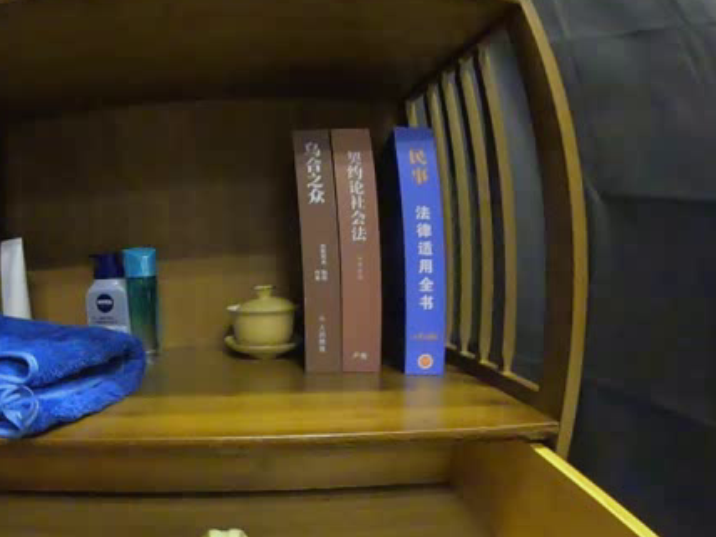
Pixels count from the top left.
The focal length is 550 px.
Question: Camera distance of the folded blue towel @ column 10, row 373, in metres?
Answer: around 0.329 m

Question: I'd like the distance from the camera to the countertop @ column 270, row 410. Give it in metres.
Answer: around 0.389 m

Question: Tell me the distance from the camera to the spot at column 208, row 219. Give it in metres.
Answer: around 0.666 m

Question: For this image, is the small lidded pot @ column 261, row 322 less than 1 m away from the camera?
Answer: yes

